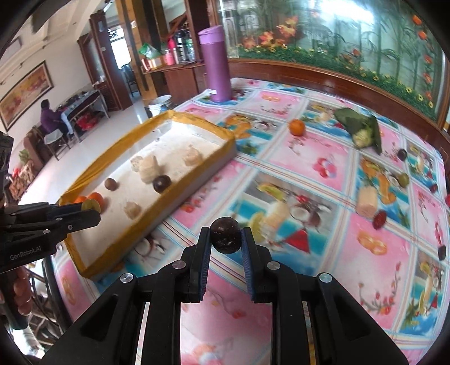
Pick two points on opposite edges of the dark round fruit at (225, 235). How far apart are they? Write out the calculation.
True size ≈ 2.7 cm
Endpoints: (225, 216), (226, 254)
Apparent size = √((226 - 225)² + (254 - 216)²) = 38 px
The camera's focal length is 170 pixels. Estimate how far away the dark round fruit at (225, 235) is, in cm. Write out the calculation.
Distance from the camera = focal length · true size / apparent size = 170 · 2.7 / 38 = 12.1 cm
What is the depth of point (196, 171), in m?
0.21
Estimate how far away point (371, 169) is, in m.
0.22
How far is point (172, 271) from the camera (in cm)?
7.2
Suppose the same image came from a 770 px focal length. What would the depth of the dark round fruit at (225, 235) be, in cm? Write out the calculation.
Distance from the camera = focal length · true size / apparent size = 770 · 2.7 / 38 = 54.7 cm
